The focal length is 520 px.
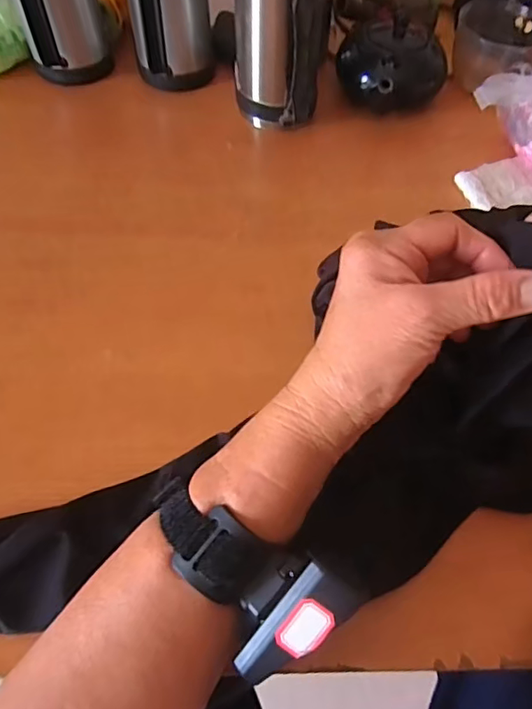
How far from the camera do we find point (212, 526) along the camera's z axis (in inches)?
9.77

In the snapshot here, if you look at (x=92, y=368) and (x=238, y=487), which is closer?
(x=238, y=487)

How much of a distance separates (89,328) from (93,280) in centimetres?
5.0

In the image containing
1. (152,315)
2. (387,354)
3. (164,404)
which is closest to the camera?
(387,354)

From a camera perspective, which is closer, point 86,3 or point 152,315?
point 152,315

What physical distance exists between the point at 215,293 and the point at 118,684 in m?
0.293

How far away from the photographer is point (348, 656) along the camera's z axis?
30.7 centimetres

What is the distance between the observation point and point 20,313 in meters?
0.439

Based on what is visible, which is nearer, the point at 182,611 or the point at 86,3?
the point at 182,611

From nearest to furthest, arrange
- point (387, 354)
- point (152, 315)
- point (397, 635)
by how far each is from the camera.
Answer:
1. point (387, 354)
2. point (397, 635)
3. point (152, 315)

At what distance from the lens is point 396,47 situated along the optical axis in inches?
22.49

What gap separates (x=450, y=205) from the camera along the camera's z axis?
1.693 feet

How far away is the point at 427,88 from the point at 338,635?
562 mm

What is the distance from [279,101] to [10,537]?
0.474 m

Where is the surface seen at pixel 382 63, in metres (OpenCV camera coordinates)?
(0.123, -0.308, 0.547)

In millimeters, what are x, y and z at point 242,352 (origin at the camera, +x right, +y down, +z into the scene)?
(-18, -1, 421)

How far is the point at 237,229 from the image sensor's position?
499mm

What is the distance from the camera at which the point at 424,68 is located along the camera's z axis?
57.7cm

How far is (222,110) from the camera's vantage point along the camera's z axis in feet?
1.971

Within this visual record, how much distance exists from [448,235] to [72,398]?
0.292 meters

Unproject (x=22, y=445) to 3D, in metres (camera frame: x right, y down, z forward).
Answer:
(-0.172, 0.064, 0.384)

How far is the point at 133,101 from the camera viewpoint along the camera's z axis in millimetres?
609

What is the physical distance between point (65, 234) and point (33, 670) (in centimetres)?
36.3
